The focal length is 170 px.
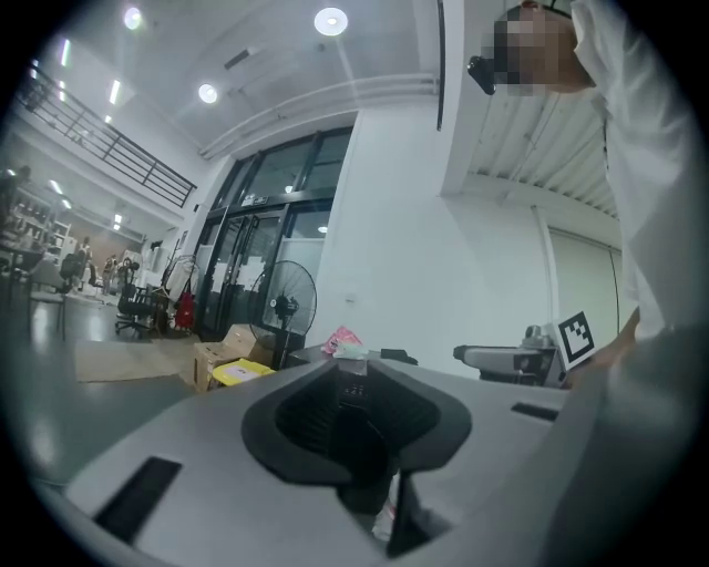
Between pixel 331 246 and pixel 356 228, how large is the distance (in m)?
0.316

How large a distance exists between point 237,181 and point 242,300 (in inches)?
130.80

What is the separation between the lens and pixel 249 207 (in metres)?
2.718

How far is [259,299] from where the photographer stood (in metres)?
2.180

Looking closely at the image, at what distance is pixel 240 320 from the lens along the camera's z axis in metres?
2.285

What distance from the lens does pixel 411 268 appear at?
1485 mm

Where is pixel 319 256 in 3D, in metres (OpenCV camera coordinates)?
(-0.476, -0.316, 2.147)

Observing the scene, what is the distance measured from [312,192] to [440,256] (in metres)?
2.033

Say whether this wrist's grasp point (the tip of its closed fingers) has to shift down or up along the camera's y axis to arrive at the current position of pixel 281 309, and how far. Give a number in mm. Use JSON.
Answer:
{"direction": "down", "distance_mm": 200}

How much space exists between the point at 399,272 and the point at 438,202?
0.895 metres

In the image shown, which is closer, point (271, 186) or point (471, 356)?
point (471, 356)

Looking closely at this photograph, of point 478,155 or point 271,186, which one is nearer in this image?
point 478,155

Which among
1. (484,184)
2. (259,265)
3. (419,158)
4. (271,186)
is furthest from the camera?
(271,186)

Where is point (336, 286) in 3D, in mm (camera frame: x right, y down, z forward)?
(-191, 58, 1611)

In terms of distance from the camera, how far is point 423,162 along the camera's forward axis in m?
1.717

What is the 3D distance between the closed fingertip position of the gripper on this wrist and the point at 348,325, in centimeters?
144.0

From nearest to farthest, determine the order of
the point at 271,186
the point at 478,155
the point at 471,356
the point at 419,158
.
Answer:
the point at 471,356
the point at 478,155
the point at 419,158
the point at 271,186

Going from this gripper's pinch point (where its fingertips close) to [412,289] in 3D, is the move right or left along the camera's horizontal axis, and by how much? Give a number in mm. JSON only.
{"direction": "right", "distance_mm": 499}

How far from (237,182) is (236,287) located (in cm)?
298.6

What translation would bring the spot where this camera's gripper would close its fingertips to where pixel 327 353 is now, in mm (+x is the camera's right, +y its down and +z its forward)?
(-165, 352, 756)

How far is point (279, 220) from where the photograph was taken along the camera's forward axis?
7.876ft

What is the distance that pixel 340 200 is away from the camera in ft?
6.002

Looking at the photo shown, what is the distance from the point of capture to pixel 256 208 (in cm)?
268.8

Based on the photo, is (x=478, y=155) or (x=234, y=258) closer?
(x=478, y=155)

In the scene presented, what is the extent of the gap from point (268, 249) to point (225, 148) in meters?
4.199

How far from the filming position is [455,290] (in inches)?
53.16

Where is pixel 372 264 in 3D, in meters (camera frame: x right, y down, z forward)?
(0.161, -0.155, 1.577)
